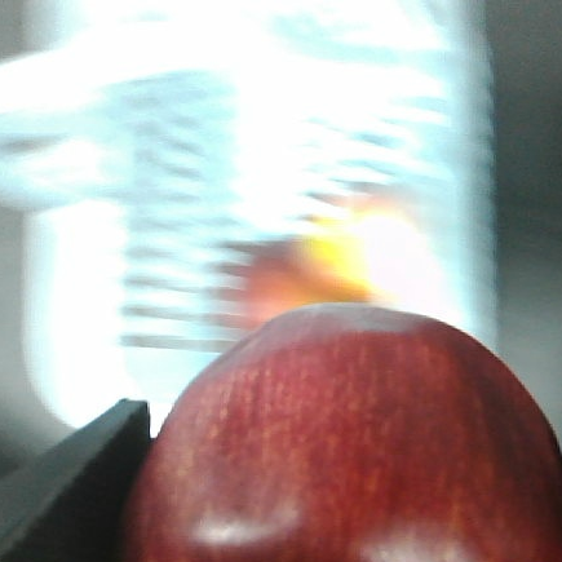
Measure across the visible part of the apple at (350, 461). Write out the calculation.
Real span ≈ 6.9 cm
Endpoints: (145, 461), (561, 461)
Apparent span = 561 - 145 = 416 px
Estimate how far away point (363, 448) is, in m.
0.090
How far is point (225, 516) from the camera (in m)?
0.085
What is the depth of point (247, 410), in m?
0.098
